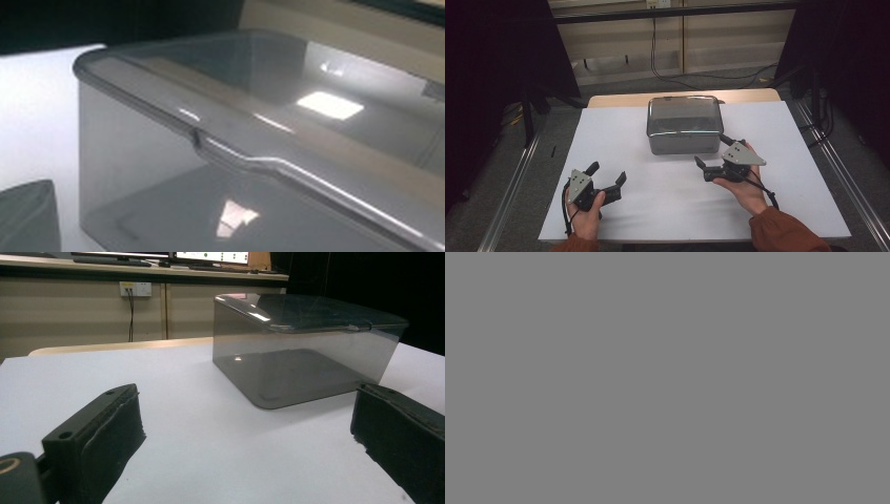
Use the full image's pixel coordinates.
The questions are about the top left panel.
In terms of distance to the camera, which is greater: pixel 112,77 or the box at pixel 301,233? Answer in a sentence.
Between the box at pixel 301,233 and pixel 112,77, the one that lies farther from the camera is pixel 112,77.
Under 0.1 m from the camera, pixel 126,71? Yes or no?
no
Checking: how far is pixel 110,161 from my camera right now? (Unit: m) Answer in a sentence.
Measured from the camera, pixel 110,161 is 0.242 m away.
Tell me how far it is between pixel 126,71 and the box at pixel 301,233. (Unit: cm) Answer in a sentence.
Measured point to point, pixel 126,71 and the box at pixel 301,233 are 12.0 cm apart.
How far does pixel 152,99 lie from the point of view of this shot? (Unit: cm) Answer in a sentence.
The depth of pixel 152,99 is 21.2 cm.
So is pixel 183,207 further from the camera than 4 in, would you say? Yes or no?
yes
